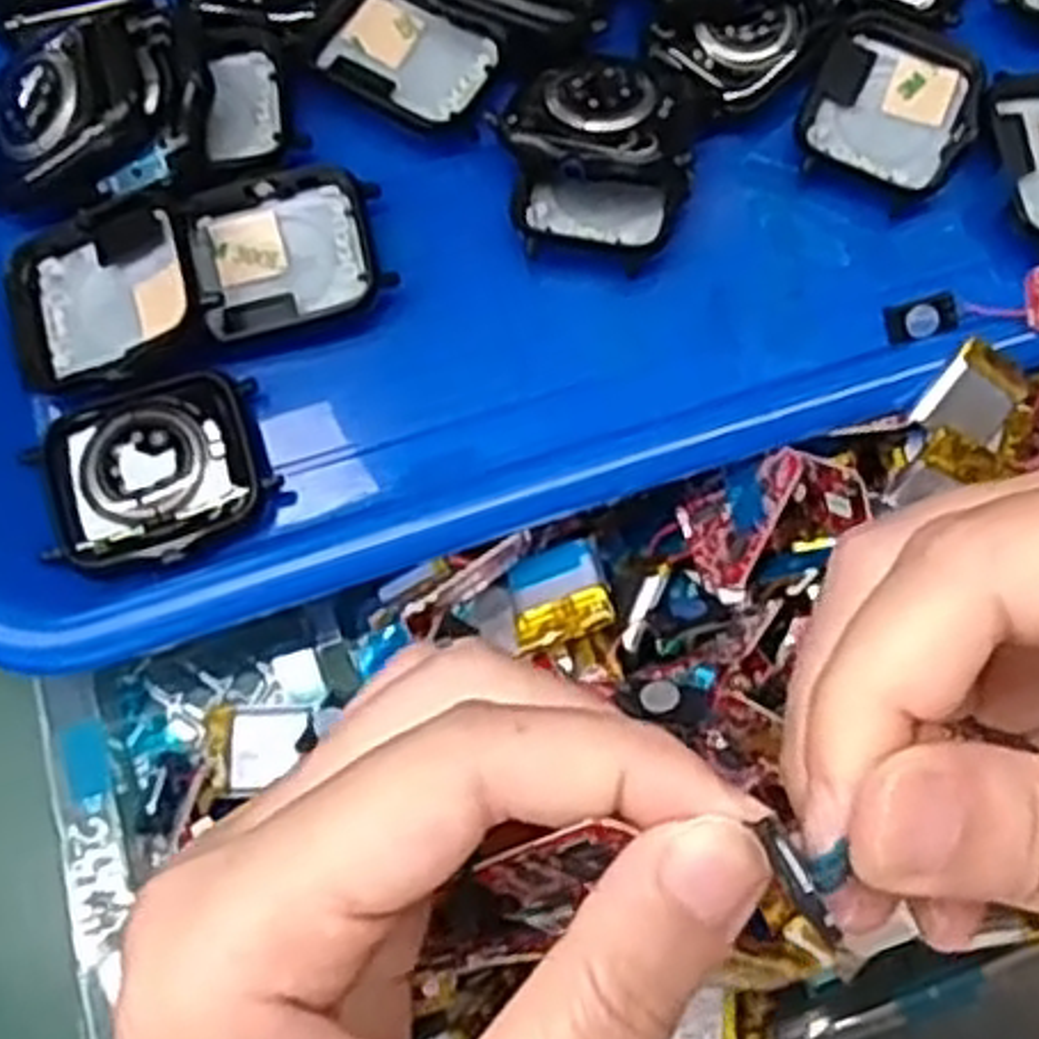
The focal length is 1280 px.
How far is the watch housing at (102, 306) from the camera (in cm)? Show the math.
Edges: (11, 316), (192, 275)
Physical size: about 3.8 cm
Size in pixels = sqrt((192 - 11)^2 + (316 - 275)^2) = 186 px
Depth = focal length * physical size / size in pixels = 1280 * 3.8 / 186 = 26.2 cm
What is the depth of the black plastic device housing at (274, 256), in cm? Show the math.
Edges: (190, 270), (371, 226)
Physical size: about 4.0 cm
Size in pixels = sqrt((371 - 190)^2 + (270 - 226)^2) = 186 px
Depth = focal length * physical size / size in pixels = 1280 * 4.0 / 186 = 27.5 cm
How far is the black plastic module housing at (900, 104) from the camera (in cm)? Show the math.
Edges: (817, 71), (975, 139)
Physical size: about 4.1 cm
Size in pixels = sqrt((975 - 817)^2 + (139 - 71)^2) = 172 px
Depth = focal length * physical size / size in pixels = 1280 * 4.1 / 172 = 30.5 cm
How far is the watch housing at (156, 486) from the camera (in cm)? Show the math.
Edges: (54, 554), (278, 479)
Physical size: about 4.8 cm
Size in pixels = sqrt((278 - 54)^2 + (554 - 479)^2) = 236 px
Depth = focal length * physical size / size in pixels = 1280 * 4.8 / 236 = 26.0 cm
